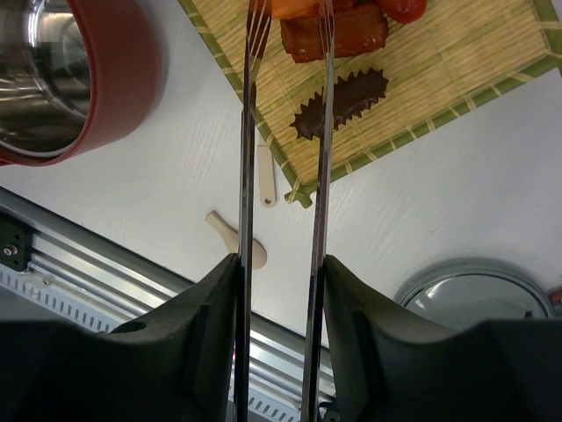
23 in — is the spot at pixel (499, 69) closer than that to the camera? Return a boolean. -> true
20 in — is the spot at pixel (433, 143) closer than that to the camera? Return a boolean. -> true
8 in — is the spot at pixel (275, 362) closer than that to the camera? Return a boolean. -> false
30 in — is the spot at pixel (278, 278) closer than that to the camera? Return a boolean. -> true
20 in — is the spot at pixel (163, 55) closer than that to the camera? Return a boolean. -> true
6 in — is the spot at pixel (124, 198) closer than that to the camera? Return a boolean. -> false
